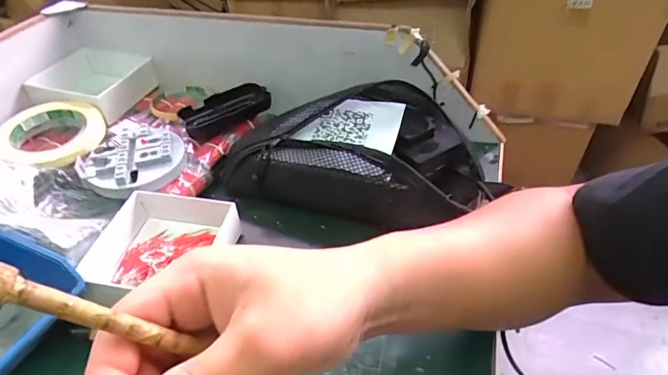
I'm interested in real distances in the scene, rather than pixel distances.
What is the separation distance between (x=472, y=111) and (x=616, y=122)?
1.043 metres

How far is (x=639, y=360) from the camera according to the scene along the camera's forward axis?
1.120 m

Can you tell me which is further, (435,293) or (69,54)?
(69,54)

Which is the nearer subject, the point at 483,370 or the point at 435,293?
the point at 435,293

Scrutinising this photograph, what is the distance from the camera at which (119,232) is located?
1.408 feet

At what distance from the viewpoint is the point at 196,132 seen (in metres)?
0.519

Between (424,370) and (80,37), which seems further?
(80,37)

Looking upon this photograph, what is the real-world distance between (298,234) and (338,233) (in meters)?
0.042

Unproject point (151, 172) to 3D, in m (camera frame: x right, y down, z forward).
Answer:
(-0.190, -0.015, 0.456)

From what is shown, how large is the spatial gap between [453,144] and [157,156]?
316 millimetres

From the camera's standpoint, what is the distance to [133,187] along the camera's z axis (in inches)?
17.27

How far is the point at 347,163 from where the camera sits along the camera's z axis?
16.63 inches

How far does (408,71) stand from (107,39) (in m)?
0.425

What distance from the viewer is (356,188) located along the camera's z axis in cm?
43.0

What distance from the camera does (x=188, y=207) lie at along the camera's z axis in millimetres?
440

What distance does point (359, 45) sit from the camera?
489 mm

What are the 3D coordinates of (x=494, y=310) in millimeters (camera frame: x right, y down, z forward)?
(107, 82, 292)

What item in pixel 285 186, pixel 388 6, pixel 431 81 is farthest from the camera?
pixel 388 6

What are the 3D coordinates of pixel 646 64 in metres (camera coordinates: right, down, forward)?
(0.811, -0.319, 1.136)

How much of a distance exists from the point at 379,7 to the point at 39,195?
101.5 cm

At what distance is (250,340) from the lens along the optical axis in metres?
0.173

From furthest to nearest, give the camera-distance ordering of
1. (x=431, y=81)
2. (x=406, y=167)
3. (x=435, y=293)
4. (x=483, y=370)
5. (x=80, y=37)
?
(x=80, y=37) → (x=431, y=81) → (x=406, y=167) → (x=483, y=370) → (x=435, y=293)

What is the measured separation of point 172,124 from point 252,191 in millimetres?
161
